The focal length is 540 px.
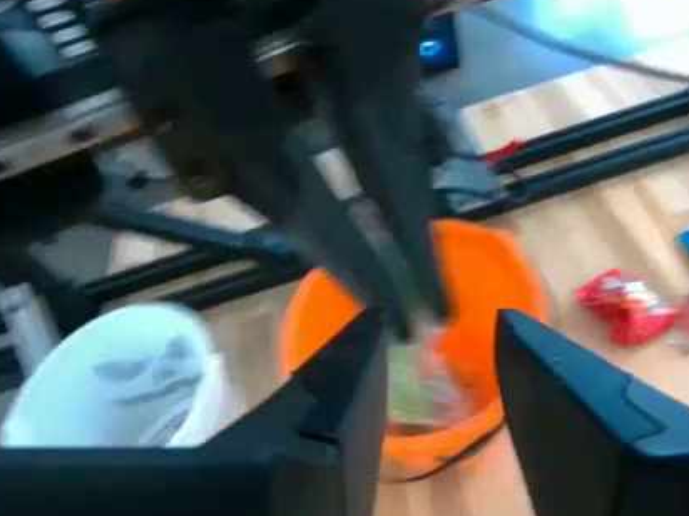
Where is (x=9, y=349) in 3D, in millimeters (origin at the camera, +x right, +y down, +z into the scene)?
(-342, 94, 598)

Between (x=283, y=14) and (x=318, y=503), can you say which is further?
(x=283, y=14)

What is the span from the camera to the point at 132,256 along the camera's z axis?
651mm

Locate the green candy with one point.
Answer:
(415,381)

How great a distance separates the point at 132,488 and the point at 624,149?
58.6cm

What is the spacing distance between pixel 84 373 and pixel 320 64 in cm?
40.5

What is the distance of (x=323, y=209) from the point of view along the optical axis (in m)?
0.119

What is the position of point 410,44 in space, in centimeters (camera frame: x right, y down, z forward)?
(1.5, -4.9, 12.3)

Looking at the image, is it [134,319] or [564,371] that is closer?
[564,371]

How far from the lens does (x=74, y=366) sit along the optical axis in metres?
0.448

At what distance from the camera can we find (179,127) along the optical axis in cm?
12.4

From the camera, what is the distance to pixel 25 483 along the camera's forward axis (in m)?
0.036

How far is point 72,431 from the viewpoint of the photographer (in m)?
0.441

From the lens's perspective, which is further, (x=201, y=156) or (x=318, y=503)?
(x=201, y=156)

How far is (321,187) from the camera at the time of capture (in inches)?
4.70

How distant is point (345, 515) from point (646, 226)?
1.682 feet

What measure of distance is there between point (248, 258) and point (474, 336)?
0.229m

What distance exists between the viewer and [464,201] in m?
0.543
